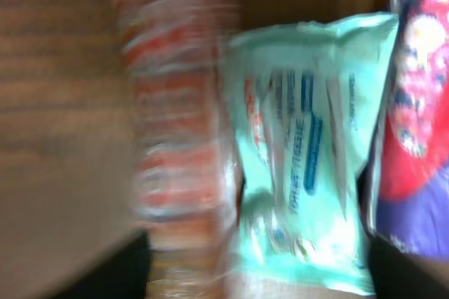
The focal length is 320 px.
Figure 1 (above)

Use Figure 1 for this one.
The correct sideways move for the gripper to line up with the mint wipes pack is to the right.
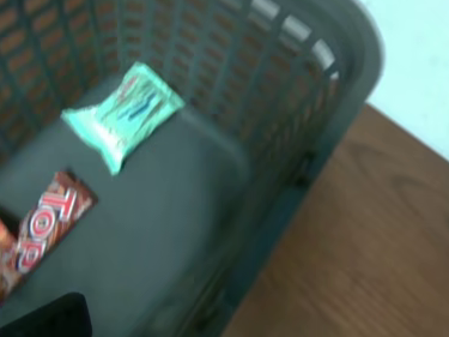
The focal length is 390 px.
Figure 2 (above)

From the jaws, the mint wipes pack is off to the left as seen in the photo.
